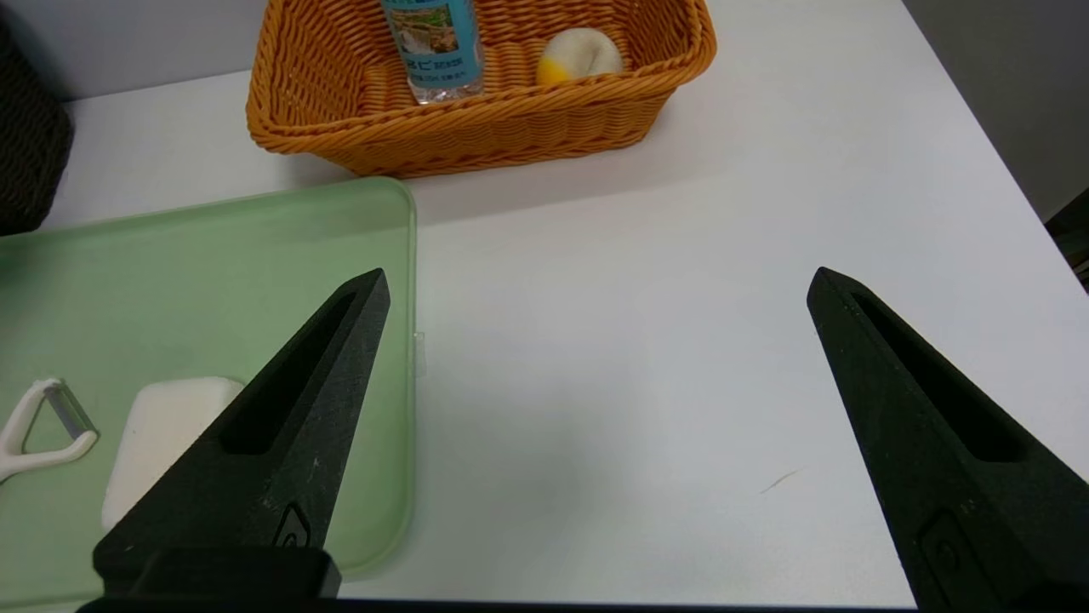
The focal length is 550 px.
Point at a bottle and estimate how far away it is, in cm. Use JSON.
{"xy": [429, 39], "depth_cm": 38.0}
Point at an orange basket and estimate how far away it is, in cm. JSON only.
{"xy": [316, 71], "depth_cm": 41.6}
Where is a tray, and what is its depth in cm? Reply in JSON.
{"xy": [164, 296], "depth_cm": 39.6}
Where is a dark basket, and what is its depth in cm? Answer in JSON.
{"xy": [36, 126], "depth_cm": 44.9}
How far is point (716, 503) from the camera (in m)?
0.292
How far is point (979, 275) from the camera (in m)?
0.335
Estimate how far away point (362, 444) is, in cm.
32.9
